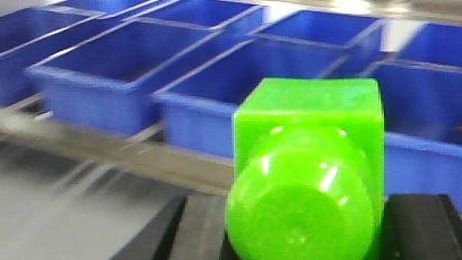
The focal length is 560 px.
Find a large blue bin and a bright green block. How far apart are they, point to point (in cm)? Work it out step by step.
Large blue bin: pixel (199, 103), depth ≈ 137.1 cm
Bright green block: pixel (307, 191), depth ≈ 9.7 cm
Gap across the image ≈ 24.8 cm
Depth gap = 137.1 - 9.7 = 127.4 cm
Distance = sqrt(gap across the image^2 + depth gap^2) = sqrt(24.8^2 + 127.4^2) = 129.8 cm
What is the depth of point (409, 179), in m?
1.214
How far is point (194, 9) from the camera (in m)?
2.255
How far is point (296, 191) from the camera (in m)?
0.097
